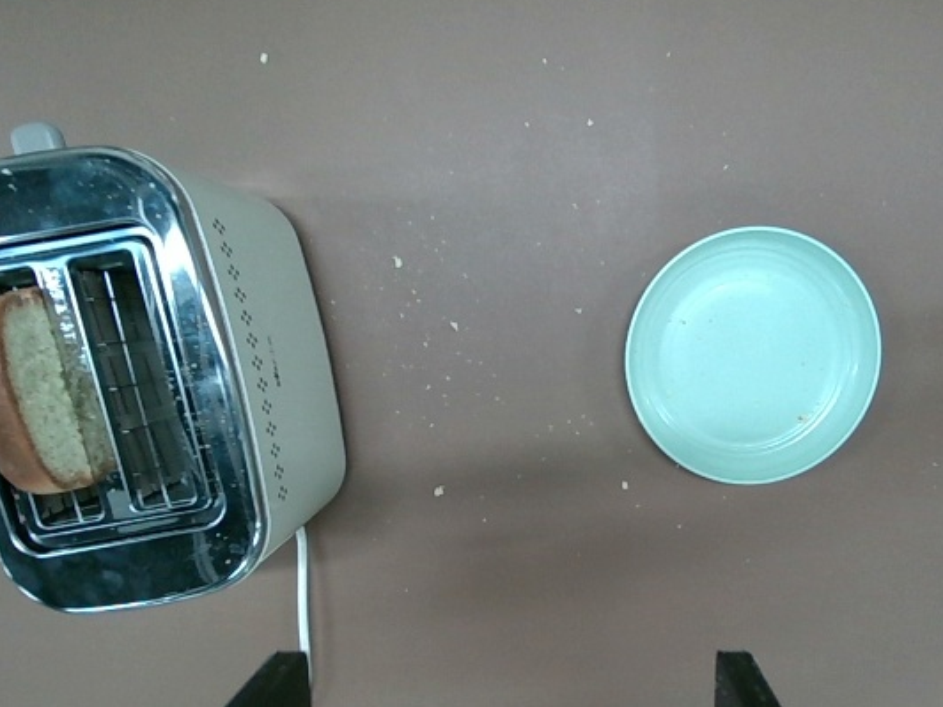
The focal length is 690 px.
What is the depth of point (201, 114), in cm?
51.4
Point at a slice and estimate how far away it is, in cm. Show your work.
Location: (46, 433)
Edge pixels: (6, 292), (61, 490)
Span in pixels = sqrt((61 - 6)**2 + (490 - 292)**2) = 205 px
Actual span ~ 10.1 cm
Depth = focal length * actual span / span in pixels = 690 * 10.1 / 205 = 34.0 cm
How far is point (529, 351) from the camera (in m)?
0.546
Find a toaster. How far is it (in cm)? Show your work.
Location: (169, 273)
Edge pixels: (165, 167), (165, 601)
Span in pixels = 601 - 167 = 434 px
Actual span ~ 23.6 cm
Depth = focal length * actual span / span in pixels = 690 * 23.6 / 434 = 37.5 cm
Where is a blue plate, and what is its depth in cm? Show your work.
Location: (752, 355)
Edge pixels: (753, 227), (753, 482)
Span in pixels = 482 - 227 = 255 px
Actual span ~ 19.9 cm
Depth = focal length * actual span / span in pixels = 690 * 19.9 / 255 = 53.8 cm
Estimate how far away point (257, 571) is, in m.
0.568
